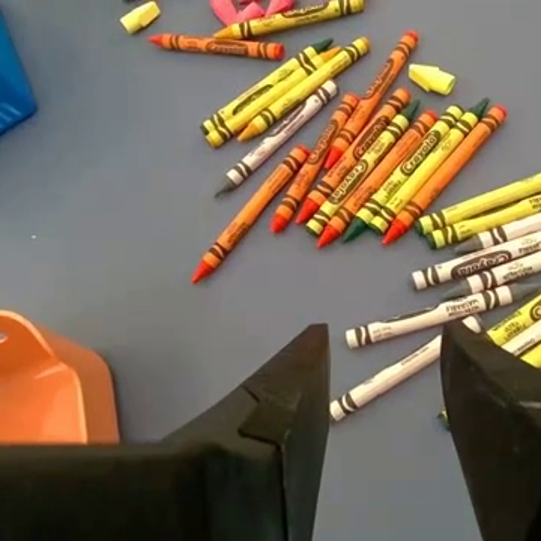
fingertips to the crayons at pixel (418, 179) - right: 3 cm / up: 1 cm / forward: 15 cm
